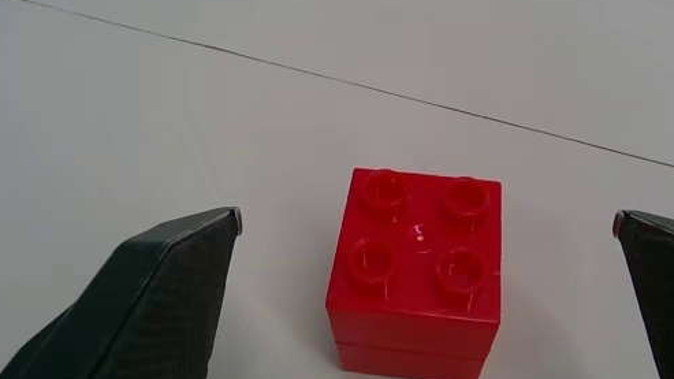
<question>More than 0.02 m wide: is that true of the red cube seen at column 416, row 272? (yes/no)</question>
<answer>yes</answer>
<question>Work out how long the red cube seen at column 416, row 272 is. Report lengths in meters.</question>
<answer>Maybe 0.045 m.</answer>
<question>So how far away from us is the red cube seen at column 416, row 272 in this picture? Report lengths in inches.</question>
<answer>It's roughly 4.0 in from the lens.</answer>
